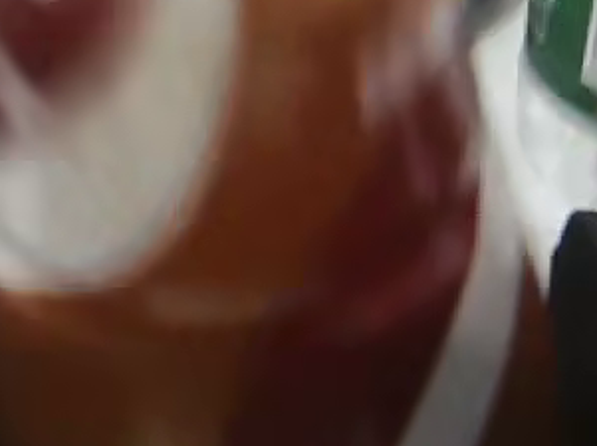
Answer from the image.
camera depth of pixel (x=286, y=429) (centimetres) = 7
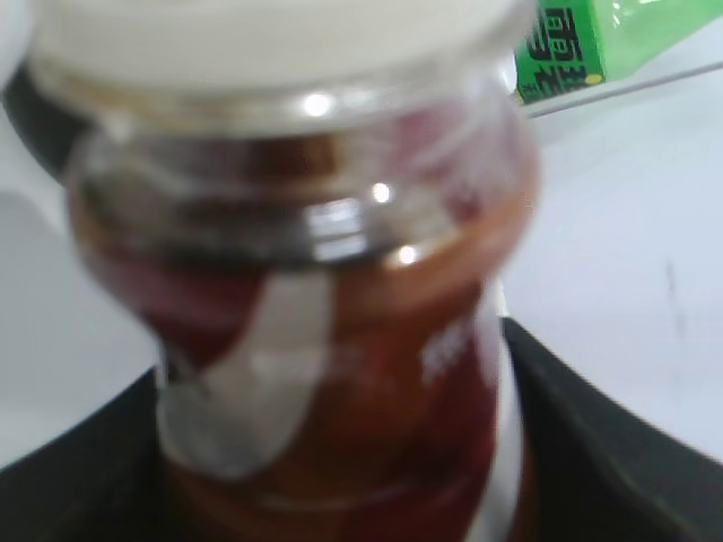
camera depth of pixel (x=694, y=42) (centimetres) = 34
